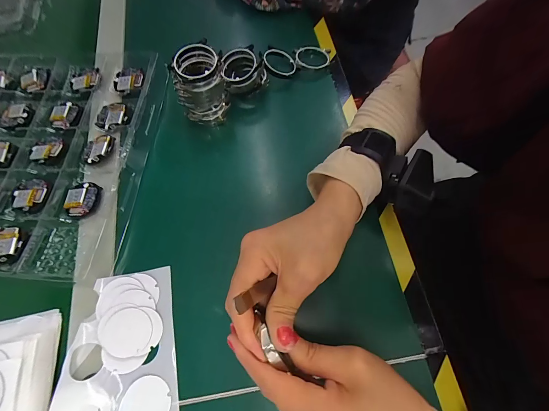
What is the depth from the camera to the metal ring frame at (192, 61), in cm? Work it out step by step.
Edges: (171, 62), (219, 62)
True size across the view ~ 5.0 cm
Size in the image = 219 - 171 = 48 px
Focal length ~ 260 px
Distance from the camera = focal length * true size / size in the image = 260 * 5.0 / 48 = 27.1 cm
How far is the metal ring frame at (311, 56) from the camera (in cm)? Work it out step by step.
Edges: (294, 55), (330, 61)
True size across the view ~ 4.9 cm
Size in the image = sqrt((330 - 294)**2 + (61 - 55)**2) = 36 px
Distance from the camera = focal length * true size / size in the image = 260 * 4.9 / 36 = 35.4 cm
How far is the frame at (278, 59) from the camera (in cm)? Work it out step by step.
Edges: (262, 57), (296, 68)
True size across the view ~ 4.8 cm
Size in the image = sqrt((296 - 262)**2 + (68 - 57)**2) = 36 px
Distance from the camera = focal length * true size / size in the image = 260 * 4.8 / 36 = 34.7 cm
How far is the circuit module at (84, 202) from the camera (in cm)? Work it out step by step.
Edges: (64, 200), (100, 200)
True size across the view ~ 4.0 cm
Size in the image = 100 - 64 = 36 px
Distance from the camera = focal length * true size / size in the image = 260 * 4.0 / 36 = 28.9 cm
